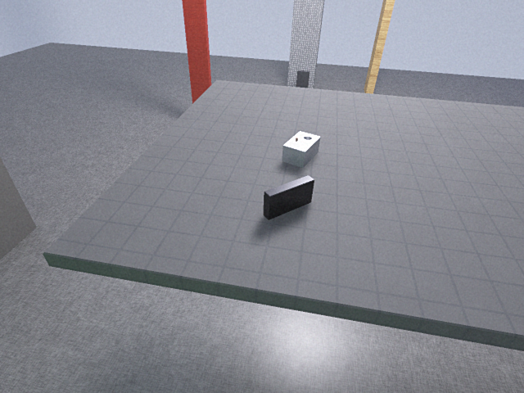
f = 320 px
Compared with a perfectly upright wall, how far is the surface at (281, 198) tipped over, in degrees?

0

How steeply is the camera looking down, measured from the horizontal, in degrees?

37

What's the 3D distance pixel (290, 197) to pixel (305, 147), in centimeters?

17

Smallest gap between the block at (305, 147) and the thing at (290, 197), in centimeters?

10

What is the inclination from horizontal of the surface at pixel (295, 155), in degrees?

90

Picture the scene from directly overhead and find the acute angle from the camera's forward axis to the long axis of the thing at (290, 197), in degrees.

55

